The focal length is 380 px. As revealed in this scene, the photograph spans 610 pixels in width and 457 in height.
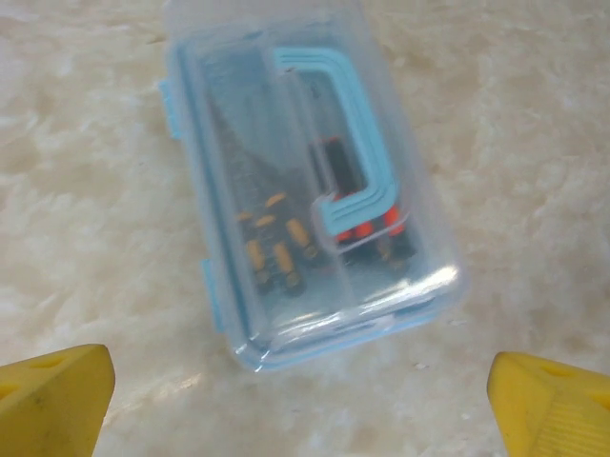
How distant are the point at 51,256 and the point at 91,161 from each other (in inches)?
3.58

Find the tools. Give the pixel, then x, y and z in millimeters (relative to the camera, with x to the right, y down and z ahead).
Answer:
(284,261), at (-9, 20, 249)

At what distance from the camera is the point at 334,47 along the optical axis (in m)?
0.263

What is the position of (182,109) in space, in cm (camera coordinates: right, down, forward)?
(-8.6, -9.1, 27.7)

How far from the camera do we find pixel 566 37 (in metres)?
0.454

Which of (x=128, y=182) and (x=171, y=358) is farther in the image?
(x=128, y=182)

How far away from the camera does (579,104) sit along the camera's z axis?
428 millimetres

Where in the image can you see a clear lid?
(239, 125)

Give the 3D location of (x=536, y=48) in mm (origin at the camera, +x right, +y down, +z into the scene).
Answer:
(284, -220, 443)

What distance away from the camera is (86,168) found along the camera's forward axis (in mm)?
337

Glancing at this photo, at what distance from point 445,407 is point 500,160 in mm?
254

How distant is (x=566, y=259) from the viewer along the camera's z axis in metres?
0.371

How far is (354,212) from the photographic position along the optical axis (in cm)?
22.3

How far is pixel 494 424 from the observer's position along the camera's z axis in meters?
0.318

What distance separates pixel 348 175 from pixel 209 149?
103 millimetres

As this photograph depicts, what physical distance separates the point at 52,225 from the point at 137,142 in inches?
4.07

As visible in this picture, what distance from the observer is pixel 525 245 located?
37.0 centimetres

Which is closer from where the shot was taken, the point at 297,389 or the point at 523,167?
the point at 297,389

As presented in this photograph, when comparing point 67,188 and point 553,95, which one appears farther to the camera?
point 553,95
